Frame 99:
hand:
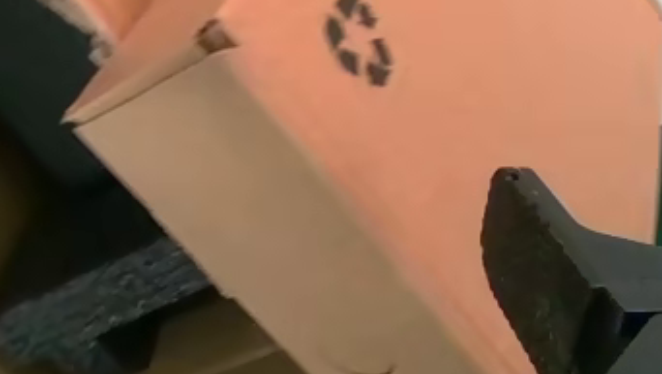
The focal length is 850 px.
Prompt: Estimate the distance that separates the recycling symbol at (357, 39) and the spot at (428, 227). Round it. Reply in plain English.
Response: 0.05 metres

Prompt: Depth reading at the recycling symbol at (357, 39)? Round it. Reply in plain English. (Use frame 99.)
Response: That's 0.20 metres.

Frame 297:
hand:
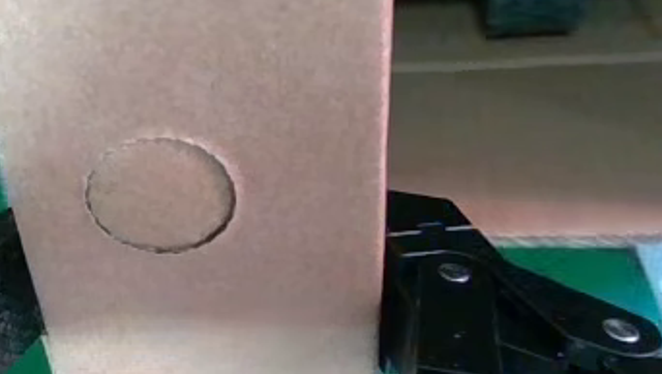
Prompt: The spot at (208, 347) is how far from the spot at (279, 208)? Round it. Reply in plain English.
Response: Straight line: 0.03 metres.

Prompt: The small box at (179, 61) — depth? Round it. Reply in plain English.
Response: That's 0.11 metres.

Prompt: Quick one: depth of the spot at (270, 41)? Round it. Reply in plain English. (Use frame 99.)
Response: 0.17 metres, roughly.

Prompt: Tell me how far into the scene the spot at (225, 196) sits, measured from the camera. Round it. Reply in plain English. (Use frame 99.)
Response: About 0.19 metres.

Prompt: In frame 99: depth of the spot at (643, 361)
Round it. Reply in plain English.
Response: Approximately 0.11 metres.

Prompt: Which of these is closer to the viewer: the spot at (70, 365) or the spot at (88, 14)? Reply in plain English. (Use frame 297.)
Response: Closer: the spot at (88, 14)

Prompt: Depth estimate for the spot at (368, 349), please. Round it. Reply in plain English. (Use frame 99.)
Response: It's about 0.21 metres away.

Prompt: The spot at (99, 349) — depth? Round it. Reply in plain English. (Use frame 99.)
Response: The depth is 0.50 metres.

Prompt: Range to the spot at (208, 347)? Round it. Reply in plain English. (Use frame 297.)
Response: Roughly 0.14 metres.

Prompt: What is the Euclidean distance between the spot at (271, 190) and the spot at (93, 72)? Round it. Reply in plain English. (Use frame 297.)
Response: Roughly 0.03 metres in a straight line.

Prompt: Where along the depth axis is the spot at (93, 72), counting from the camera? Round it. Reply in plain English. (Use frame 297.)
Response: 0.11 metres, roughly.

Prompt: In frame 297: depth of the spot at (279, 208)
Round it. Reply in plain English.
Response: Approximately 0.12 metres.

